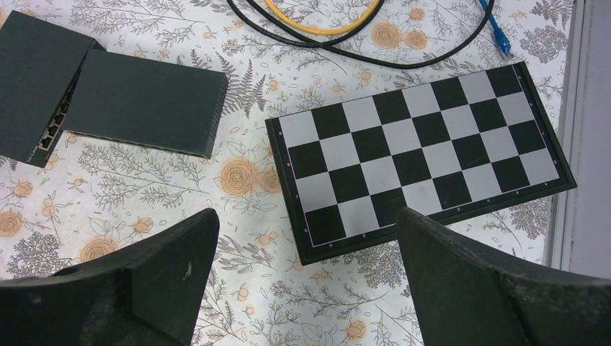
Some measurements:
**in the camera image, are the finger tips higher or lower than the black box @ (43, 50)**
Lower.

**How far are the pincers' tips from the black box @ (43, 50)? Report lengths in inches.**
15.6 in.

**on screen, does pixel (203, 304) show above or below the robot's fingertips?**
Below.

